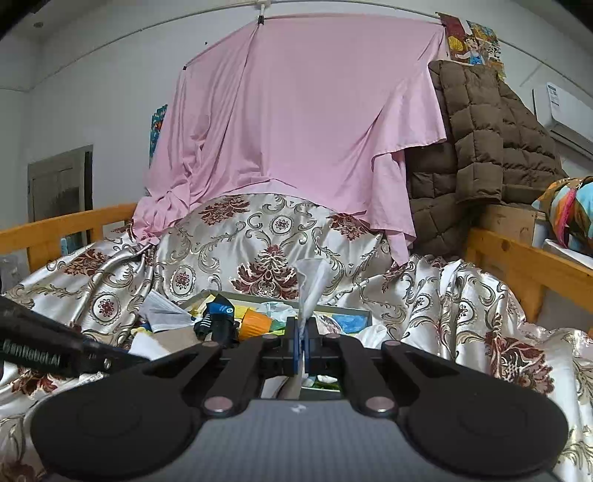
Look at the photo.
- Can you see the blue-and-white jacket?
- No.
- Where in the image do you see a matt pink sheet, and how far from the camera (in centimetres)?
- (x=297, y=111), 102.8 cm
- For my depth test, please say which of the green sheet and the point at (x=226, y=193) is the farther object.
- Can't see any green sheet.
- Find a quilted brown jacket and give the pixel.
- (x=482, y=141)
